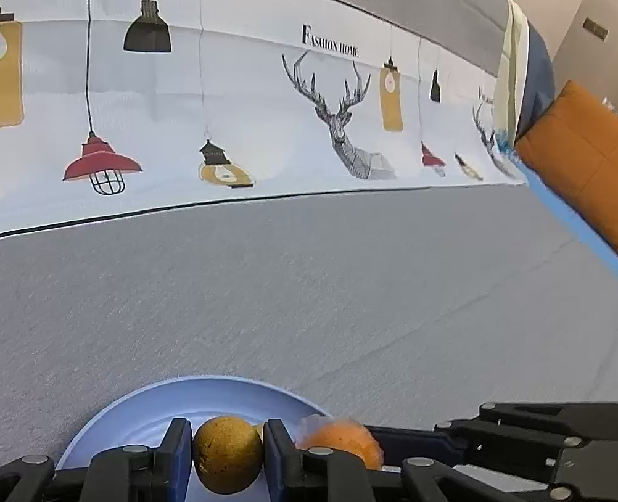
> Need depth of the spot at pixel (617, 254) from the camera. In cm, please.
115.6
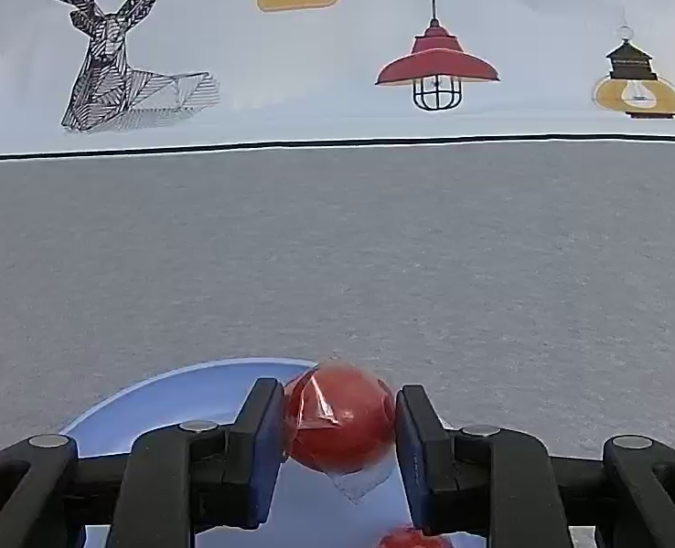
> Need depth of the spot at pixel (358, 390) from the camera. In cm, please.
14.3
